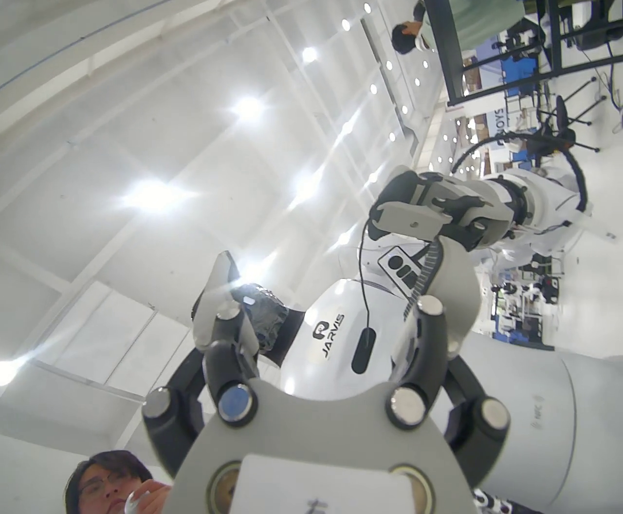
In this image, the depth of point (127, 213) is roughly 128 in.
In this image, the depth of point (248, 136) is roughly 150 in.
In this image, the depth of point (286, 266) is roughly 177 in.
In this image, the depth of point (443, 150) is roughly 219 in.
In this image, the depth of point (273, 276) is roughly 173 in.
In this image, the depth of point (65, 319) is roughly 121 in.
